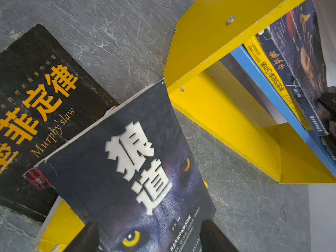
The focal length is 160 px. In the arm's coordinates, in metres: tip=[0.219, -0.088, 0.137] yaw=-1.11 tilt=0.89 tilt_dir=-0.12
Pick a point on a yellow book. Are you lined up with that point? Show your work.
Yellow book: pixel (62, 229)
Where the gripper would land if it went straight down: (104, 214)
Offset right in the picture ~ -0.034 m
Offset up in the picture ~ -0.009 m
Picture right, in the arm's axes = (cos(yaw), sin(yaw)) = (cos(-1.11), sin(-1.11)) = (0.445, -0.896)
Picture up, in the arm's axes = (-sin(yaw), cos(yaw)) = (0.896, 0.445)
Move = offset right * picture right + offset up * picture up = -0.034 * (0.445, -0.896) + (-0.009) * (0.896, 0.445) = (-0.023, 0.026) m
New position = tip + move = (0.219, -0.088) + (-0.023, 0.026) = (0.196, -0.062) m
Length of the move = sqrt((-0.023)**2 + 0.026**2) = 0.035 m
Lined up (within 0.02 m)? 0.035 >= 0.02, so no
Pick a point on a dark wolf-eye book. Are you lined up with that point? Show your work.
Dark wolf-eye book: pixel (138, 172)
Where the gripper would land if it went straight down: (104, 214)
Offset right in the picture ~ 0.034 m
Offset up in the picture ~ 0.037 m
Picture right, in the arm's axes = (cos(yaw), sin(yaw)) = (cos(-1.11), sin(-1.11)) = (0.445, -0.896)
Picture up, in the arm's axes = (-sin(yaw), cos(yaw)) = (0.896, 0.445)
Move = offset right * picture right + offset up * picture up = 0.034 * (0.445, -0.896) + 0.037 * (0.896, 0.445) = (0.048, -0.014) m
New position = tip + move = (0.219, -0.088) + (0.048, -0.014) = (0.267, -0.102) m
Length of the move = sqrt(0.048**2 + (-0.014)**2) = 0.050 m
Lined up (within 0.02 m)? 0.050 >= 0.02, so no
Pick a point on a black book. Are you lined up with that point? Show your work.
Black book: pixel (11, 110)
Where the gripper would land if it went straight down: (104, 214)
Offset right in the picture ~ -0.083 m
Offset up in the picture ~ 0.087 m
Picture right, in the arm's axes = (cos(yaw), sin(yaw)) = (cos(-1.11), sin(-1.11)) = (0.445, -0.896)
Picture up, in the arm's axes = (-sin(yaw), cos(yaw)) = (0.896, 0.445)
Move = offset right * picture right + offset up * picture up = -0.083 * (0.445, -0.896) + 0.087 * (0.896, 0.445) = (0.041, 0.113) m
New position = tip + move = (0.219, -0.088) + (0.041, 0.113) = (0.260, 0.025) m
Length of the move = sqrt(0.041**2 + 0.113**2) = 0.120 m
Lined up (within 0.02 m)? 0.120 >= 0.02, so no
